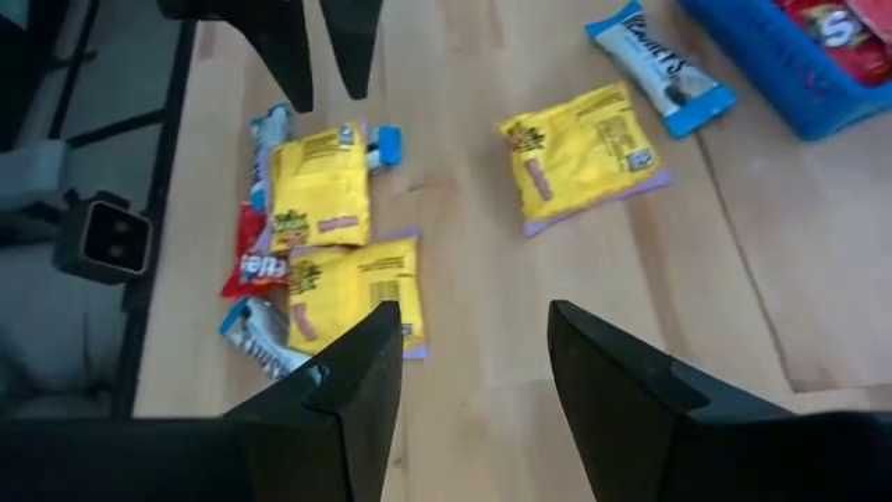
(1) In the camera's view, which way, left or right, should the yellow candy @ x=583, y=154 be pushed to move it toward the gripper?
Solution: Left.
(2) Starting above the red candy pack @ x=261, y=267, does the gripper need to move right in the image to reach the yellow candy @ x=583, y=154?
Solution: Yes.
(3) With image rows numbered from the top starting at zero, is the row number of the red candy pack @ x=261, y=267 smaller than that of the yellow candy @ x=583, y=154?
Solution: No.
